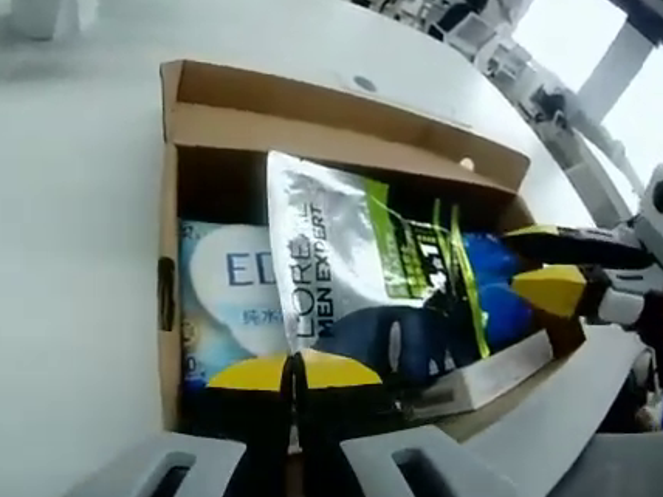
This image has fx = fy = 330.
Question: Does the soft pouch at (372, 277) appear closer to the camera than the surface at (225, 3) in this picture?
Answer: Yes.

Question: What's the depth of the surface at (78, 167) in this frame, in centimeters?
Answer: 19.4 cm.

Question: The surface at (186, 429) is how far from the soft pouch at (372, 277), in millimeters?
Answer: 118 mm.

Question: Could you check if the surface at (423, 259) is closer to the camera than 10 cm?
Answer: No.

